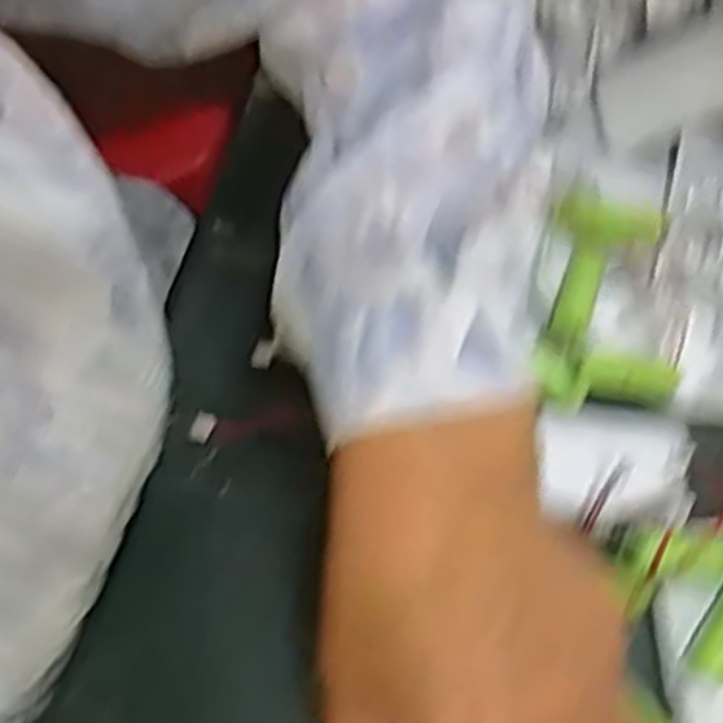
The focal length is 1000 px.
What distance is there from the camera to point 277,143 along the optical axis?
2.849ft

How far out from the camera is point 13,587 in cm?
27.6

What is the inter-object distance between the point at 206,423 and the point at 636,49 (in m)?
0.247

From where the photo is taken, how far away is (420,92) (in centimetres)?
29.3

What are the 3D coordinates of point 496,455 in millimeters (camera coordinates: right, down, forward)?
(39, 27, 289)

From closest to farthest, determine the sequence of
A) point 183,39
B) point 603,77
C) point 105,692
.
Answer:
point 183,39
point 105,692
point 603,77

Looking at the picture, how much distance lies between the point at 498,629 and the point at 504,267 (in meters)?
0.104

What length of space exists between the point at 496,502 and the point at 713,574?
0.397ft

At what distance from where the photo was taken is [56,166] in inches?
9.65

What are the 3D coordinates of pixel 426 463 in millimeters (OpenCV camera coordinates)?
(19, 29, 282)

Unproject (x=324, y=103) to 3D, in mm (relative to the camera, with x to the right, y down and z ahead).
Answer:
(-11, -78, 302)

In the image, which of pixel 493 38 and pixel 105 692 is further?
pixel 105 692

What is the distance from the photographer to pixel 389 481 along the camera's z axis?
28.7 centimetres

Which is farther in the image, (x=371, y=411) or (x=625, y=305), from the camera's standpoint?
(x=625, y=305)

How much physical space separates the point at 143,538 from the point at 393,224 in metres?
0.172

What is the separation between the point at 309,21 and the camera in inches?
12.10

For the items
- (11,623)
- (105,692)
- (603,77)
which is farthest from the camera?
(603,77)

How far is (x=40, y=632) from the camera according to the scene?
282 mm

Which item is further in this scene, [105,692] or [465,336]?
[105,692]

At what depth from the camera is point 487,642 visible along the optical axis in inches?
10.71

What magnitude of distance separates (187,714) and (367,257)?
0.624ft

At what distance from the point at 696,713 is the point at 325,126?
0.776 feet

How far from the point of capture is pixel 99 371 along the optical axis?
27.3 centimetres
